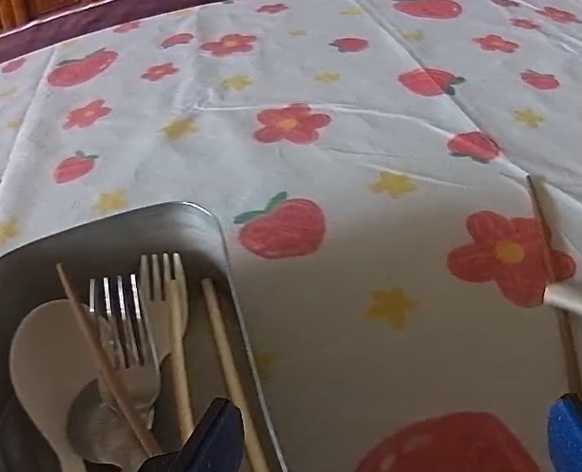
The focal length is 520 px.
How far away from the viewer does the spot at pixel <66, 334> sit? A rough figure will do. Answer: 0.21m
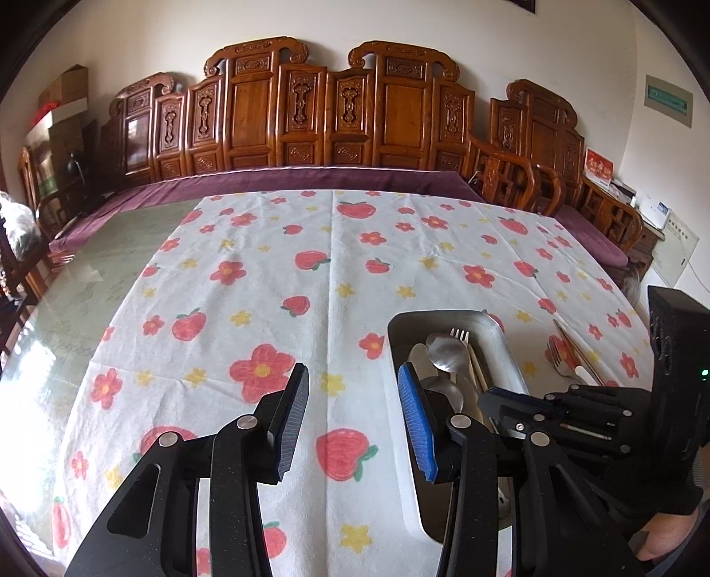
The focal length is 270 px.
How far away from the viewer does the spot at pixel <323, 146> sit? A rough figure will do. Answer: 1.07m
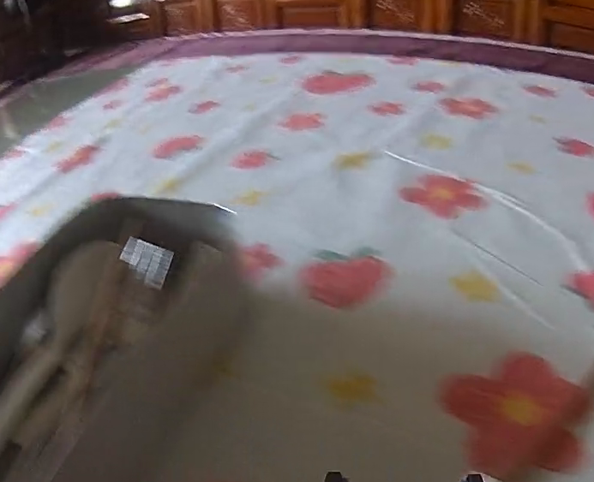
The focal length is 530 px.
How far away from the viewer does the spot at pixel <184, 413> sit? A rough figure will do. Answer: 0.23m
